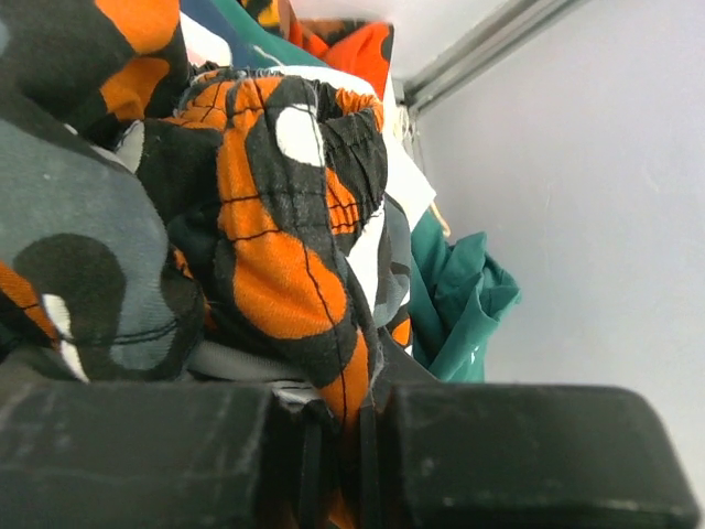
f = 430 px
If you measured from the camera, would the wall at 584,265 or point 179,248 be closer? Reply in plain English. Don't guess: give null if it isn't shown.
Between point 179,248 and the wall at 584,265, the nearer to the camera turns out to be point 179,248.
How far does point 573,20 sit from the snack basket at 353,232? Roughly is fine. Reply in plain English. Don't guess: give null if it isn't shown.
null
